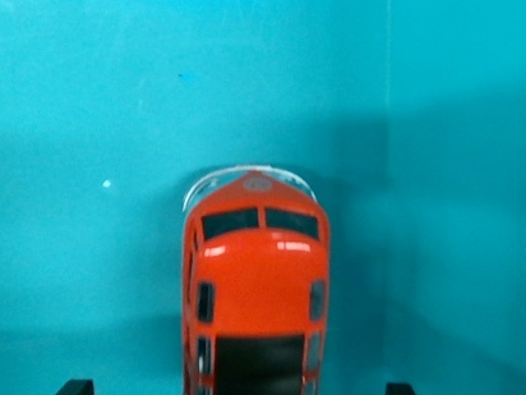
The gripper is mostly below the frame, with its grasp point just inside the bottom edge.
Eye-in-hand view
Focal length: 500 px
Query: quick check: the blue box near (18, 161) left or right of the tool tip
1. right
2. left
Result: 2. left
Query: In the gripper's own coordinates, how far up or down is the blue box near (18, 161) from its approach axis?
1. 8 centimeters up
2. 8 centimeters down
Result: 1. 8 centimeters up
Query: Which way, up or down in its own camera frame, should the end effector shift to point directly at the bus near (254, 352)?
1. down
2. up
Result: 2. up
Query: Camera distance of the blue box near (18, 161)?
1. 18 centimeters
2. 39 centimeters
Result: 1. 18 centimeters
